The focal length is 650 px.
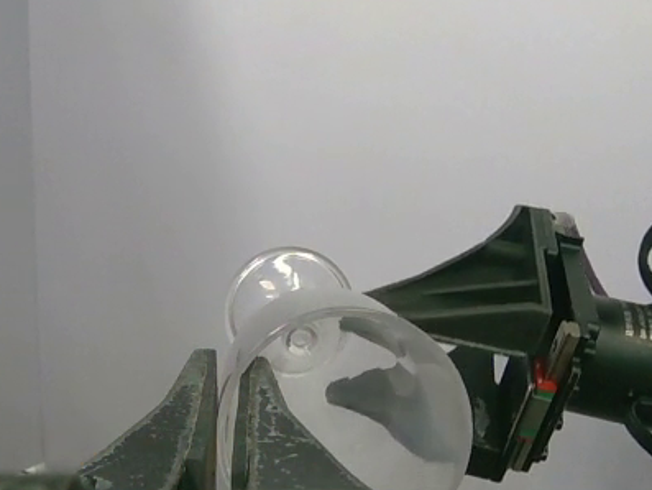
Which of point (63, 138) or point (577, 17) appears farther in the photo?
point (63, 138)

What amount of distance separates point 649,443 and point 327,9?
20.21 inches

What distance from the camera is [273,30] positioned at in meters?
0.69

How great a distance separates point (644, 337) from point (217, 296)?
0.55 m

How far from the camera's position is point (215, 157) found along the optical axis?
73.1 centimetres

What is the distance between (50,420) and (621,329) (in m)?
0.84

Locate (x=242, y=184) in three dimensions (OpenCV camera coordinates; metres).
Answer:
(-0.095, -0.067, 0.727)

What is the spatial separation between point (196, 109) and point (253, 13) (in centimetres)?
12.0

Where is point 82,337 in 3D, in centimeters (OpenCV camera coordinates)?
(-33.2, 12.6, 84.5)

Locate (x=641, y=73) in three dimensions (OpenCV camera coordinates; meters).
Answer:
(0.274, -0.149, 0.601)

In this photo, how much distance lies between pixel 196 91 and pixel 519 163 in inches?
13.88

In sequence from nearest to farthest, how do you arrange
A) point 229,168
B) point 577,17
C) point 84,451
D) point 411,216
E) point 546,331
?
1. point 546,331
2. point 577,17
3. point 411,216
4. point 229,168
5. point 84,451

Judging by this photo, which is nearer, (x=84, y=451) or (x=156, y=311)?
(x=156, y=311)

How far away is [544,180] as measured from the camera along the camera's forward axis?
633 mm

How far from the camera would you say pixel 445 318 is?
0.26 metres

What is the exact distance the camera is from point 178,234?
2.510 ft

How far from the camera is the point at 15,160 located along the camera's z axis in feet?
2.57

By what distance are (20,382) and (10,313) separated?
11.0 cm

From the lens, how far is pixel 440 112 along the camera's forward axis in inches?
25.58

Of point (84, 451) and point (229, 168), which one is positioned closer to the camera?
point (229, 168)

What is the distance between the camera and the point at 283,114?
69.7 cm

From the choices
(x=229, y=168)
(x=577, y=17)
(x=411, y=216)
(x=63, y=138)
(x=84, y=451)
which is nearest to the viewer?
(x=577, y=17)

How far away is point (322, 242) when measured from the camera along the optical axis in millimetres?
710
